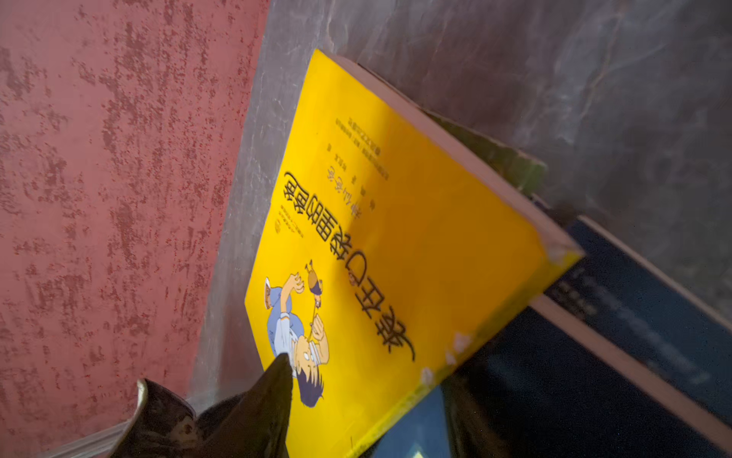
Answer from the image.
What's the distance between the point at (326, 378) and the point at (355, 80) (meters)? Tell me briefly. The real-world distance between the point at (326, 378) and the point at (355, 80) is approximately 0.139 m.
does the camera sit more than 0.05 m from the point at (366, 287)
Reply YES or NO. YES
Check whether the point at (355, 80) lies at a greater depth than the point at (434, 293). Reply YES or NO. YES
